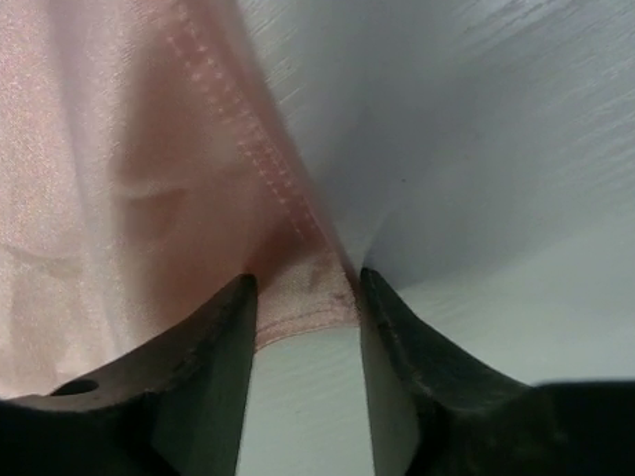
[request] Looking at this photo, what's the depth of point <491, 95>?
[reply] From where the picture was taken, point <491, 95> is about 4.4 in away.
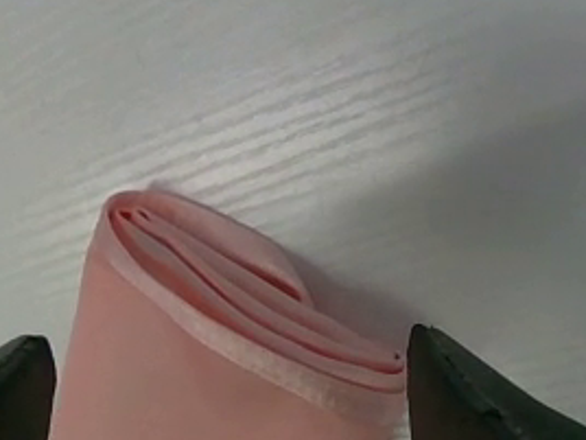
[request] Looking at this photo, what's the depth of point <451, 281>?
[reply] From where the picture was taken, point <451, 281> is about 8.1 in away.
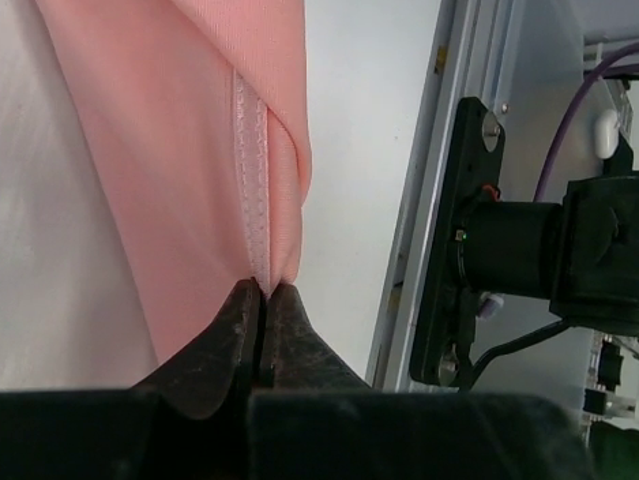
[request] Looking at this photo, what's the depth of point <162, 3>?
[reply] From where the picture was taken, point <162, 3> is about 5.5 in away.
